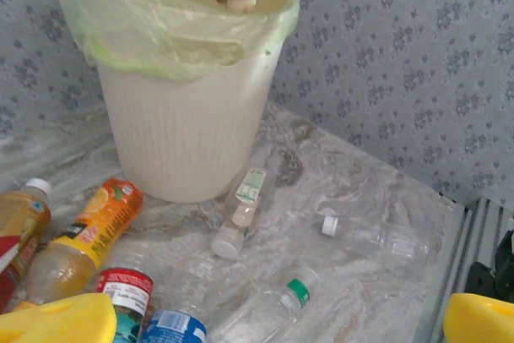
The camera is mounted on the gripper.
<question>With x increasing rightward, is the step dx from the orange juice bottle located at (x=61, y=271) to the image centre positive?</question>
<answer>yes</answer>
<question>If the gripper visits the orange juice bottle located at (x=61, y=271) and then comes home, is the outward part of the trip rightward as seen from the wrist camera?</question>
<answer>no</answer>
